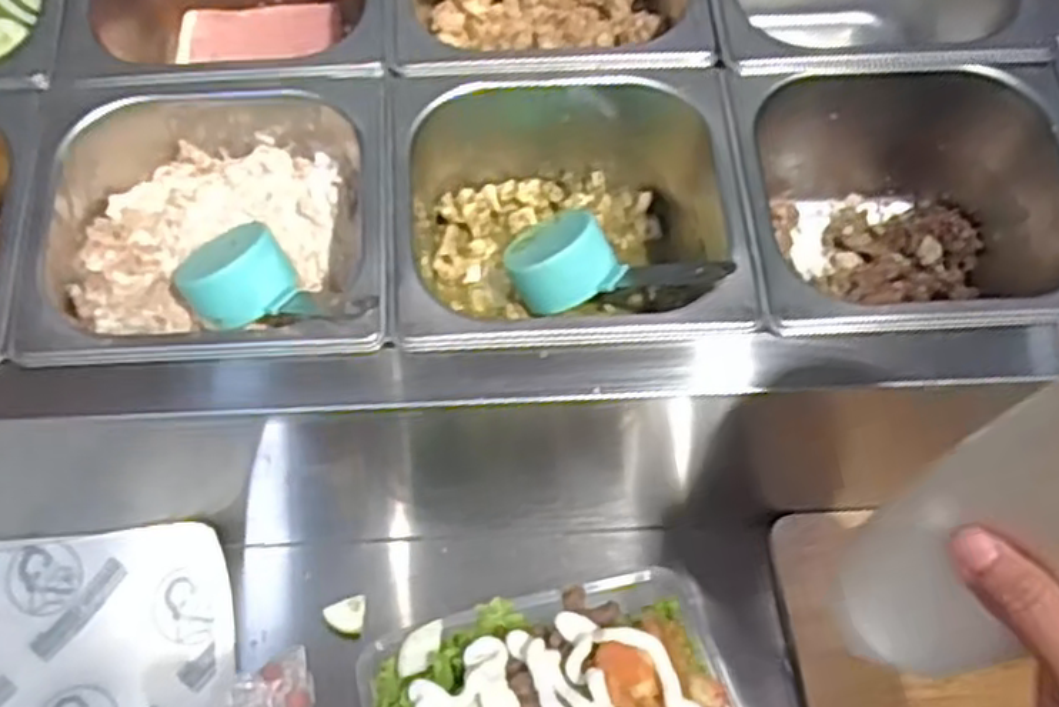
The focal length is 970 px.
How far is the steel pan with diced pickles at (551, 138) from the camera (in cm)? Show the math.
Edges: (394, 228), (748, 231)
True size: about 18.5 cm
Apparent size = sqrt((748 - 394)^2 + (231 - 228)^2) = 354 px
Depth = focal length * true size / apparent size = 970 * 18.5 / 354 = 50.7 cm
